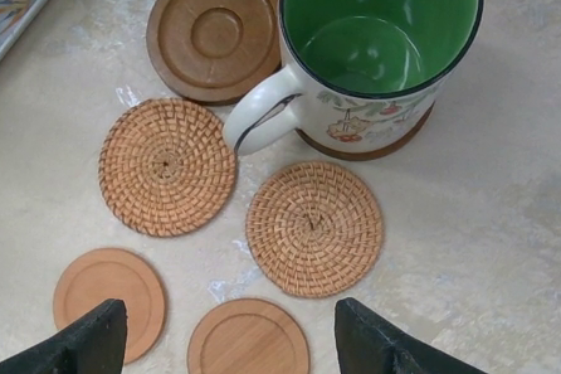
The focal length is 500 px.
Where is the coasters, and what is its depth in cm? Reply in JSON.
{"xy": [313, 229], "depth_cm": 36.1}
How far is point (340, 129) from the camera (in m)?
0.299
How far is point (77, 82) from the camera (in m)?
0.396
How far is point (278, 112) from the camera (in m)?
0.325
